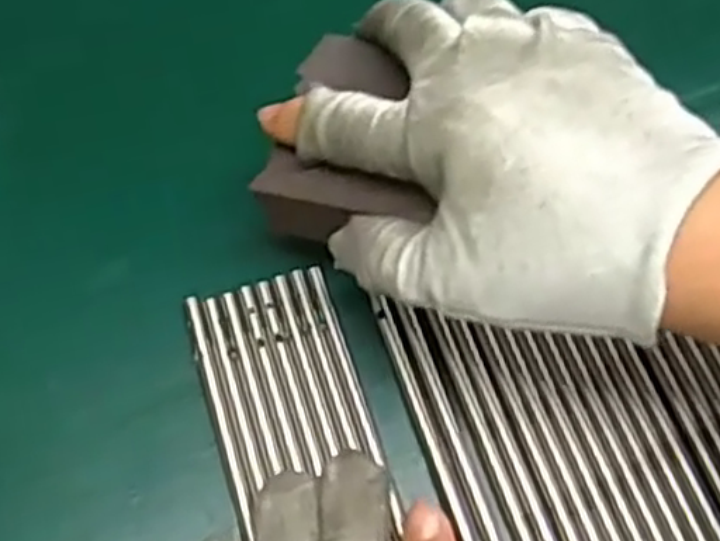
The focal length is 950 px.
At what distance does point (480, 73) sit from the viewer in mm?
260

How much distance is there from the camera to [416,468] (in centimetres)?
30.2

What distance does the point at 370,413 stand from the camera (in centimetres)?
30.6

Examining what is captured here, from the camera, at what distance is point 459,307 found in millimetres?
255

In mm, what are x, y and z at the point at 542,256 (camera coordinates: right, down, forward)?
(46, -4, 239)

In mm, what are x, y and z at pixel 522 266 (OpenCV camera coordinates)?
(41, -1, 241)

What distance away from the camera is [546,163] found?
24.1 centimetres

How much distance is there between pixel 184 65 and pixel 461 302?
256 mm

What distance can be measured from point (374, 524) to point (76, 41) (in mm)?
279

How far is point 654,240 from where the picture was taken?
0.226 metres

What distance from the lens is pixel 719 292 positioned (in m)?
0.225

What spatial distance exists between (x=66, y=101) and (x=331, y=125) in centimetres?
21.4

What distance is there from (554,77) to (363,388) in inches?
4.62

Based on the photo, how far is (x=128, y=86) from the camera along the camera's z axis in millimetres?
452

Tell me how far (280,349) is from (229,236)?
16.0 centimetres

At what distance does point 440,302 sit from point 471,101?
5.5cm

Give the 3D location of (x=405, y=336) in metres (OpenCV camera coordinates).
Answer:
(0.015, 0.021, 0.315)

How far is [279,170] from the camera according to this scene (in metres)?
0.299
